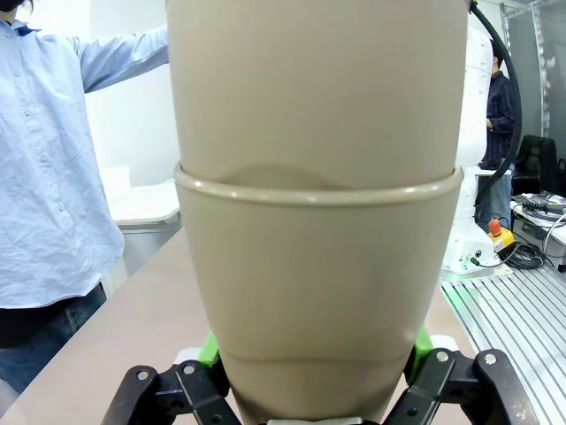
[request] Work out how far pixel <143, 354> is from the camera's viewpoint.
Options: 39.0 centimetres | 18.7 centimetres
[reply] 39.0 centimetres
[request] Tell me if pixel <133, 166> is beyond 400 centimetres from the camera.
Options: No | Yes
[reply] No
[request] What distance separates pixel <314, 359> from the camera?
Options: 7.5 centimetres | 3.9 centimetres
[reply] 7.5 centimetres
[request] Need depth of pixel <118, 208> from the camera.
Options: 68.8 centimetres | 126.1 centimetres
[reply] 126.1 centimetres
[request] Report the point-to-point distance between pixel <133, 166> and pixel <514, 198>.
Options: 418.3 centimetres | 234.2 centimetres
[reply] 234.2 centimetres
